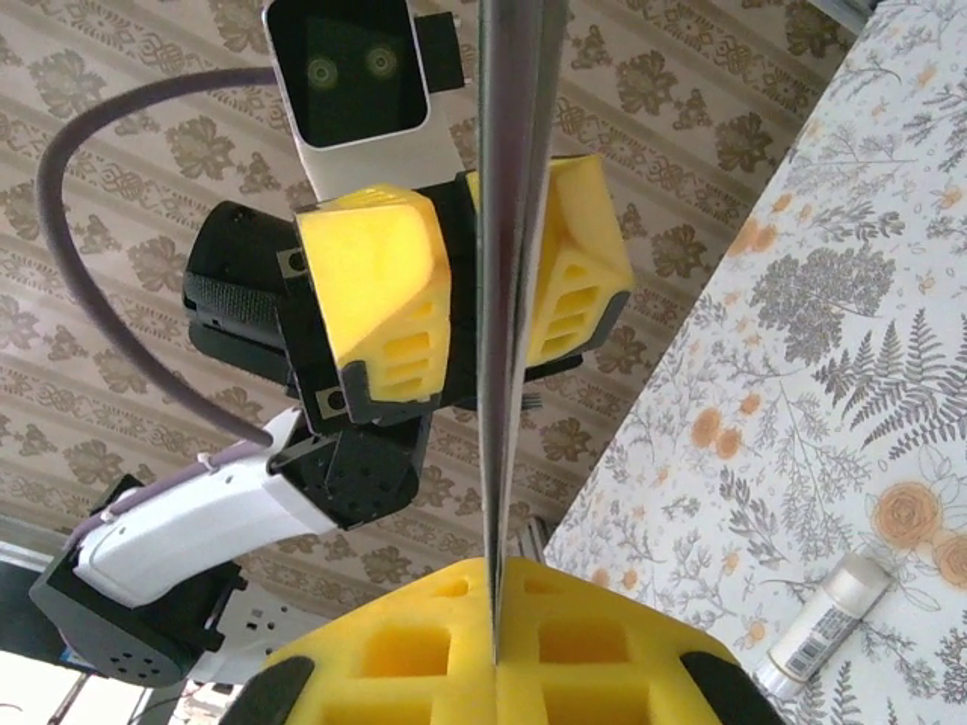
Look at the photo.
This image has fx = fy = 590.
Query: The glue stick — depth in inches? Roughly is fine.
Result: 13 in.
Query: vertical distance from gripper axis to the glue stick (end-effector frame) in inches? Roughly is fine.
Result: Down 8 in.
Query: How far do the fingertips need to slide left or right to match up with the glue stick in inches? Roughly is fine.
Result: Right 8 in.
